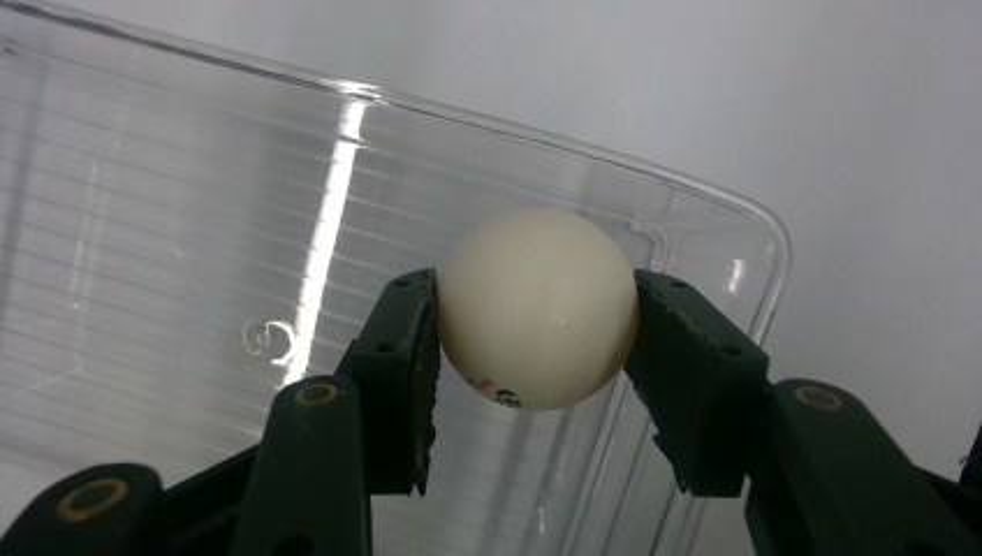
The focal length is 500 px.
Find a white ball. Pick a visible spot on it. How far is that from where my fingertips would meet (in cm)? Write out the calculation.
Where the fingertips would meet: at (533, 311), depth ≈ 11.4 cm
White ball: at (536, 306), depth ≈ 7.6 cm
Ahead = object depth - fingertip depth = 7.6 - 11.4 = -3.8 cm
Right of the fingertips ≈ -0.3 cm
Down from the fingertips ≈ -0.3 cm
Total distance = √(ahead² + right² + down²) = √((-3.8)² + (-0.3)² + (-0.3)²) = 3.8 cm
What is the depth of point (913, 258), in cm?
16.9
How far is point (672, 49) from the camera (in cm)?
16.6
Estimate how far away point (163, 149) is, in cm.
18.0
